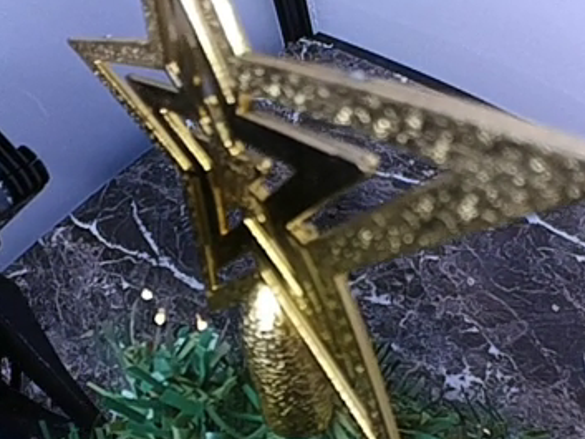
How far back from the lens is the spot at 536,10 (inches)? Somewhere near 17.7 in.
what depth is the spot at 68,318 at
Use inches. Roughly 18.4 in from the viewpoint.
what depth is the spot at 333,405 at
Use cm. Roughly 9.1 cm.
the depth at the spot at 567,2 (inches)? Somewhere near 16.5 in.
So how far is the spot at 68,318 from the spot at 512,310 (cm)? Best guess: 36.8 cm.
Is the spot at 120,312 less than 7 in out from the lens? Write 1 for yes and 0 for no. 0
